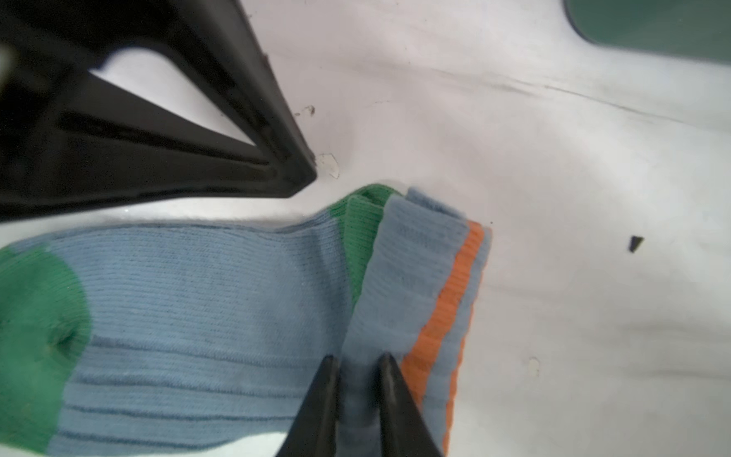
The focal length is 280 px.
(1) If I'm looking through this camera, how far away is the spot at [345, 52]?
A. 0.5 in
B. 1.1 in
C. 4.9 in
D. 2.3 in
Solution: C. 4.9 in
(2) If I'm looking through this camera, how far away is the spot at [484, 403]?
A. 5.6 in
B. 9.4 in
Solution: A. 5.6 in
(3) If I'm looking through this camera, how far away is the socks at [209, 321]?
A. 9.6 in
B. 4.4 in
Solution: B. 4.4 in
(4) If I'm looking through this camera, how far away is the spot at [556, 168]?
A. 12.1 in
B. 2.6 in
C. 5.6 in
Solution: C. 5.6 in
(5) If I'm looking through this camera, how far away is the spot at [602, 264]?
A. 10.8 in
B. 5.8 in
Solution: B. 5.8 in
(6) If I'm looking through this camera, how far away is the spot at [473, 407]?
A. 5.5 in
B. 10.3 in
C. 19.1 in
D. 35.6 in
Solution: A. 5.5 in
